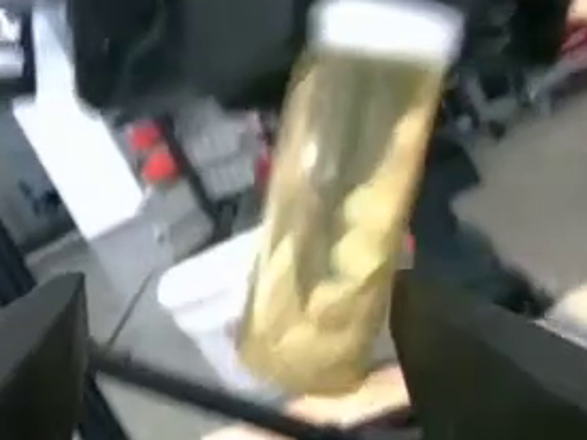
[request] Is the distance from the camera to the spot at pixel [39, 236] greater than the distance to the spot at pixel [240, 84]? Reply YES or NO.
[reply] YES.
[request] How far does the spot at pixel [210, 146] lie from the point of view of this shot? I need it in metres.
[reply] Roughly 2.68 m.
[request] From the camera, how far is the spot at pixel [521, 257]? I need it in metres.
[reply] Roughly 2.89 m.
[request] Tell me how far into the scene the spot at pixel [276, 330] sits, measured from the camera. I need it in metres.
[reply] Roughly 0.12 m.
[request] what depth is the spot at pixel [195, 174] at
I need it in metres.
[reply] Roughly 2.68 m.
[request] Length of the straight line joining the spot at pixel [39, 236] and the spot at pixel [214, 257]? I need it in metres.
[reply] Roughly 2.86 m.
